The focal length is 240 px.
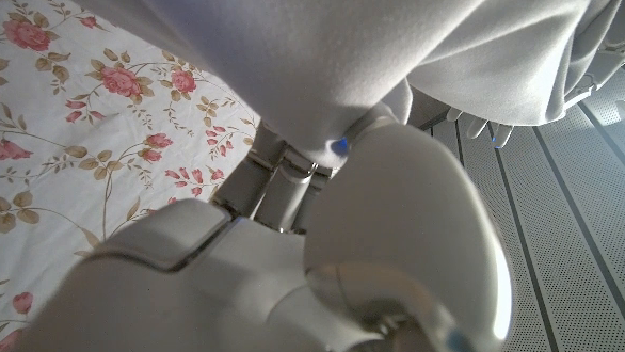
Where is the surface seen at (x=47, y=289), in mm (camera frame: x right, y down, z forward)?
(-344, 137, 311)

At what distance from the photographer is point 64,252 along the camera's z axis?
1.087ft

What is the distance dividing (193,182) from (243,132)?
0.548 ft

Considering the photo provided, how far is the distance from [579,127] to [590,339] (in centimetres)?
95.4

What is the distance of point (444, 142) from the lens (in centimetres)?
182.8

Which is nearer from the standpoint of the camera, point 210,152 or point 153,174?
point 153,174

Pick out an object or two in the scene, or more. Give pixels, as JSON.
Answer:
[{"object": "cloth", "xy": [398, 46]}]

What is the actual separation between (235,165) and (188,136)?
107mm

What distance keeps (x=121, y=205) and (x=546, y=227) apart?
148.5 cm

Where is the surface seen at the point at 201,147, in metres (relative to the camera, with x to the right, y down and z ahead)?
(-0.231, -0.053, 0.498)

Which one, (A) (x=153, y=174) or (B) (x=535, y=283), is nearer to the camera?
(A) (x=153, y=174)

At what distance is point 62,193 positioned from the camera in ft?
1.142

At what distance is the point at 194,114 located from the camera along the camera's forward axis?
513mm

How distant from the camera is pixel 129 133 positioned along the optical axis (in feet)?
1.396

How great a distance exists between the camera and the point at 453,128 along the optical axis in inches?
72.95

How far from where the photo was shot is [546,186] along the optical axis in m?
1.118

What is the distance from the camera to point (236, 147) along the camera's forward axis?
1.803ft

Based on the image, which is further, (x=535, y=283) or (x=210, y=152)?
(x=535, y=283)
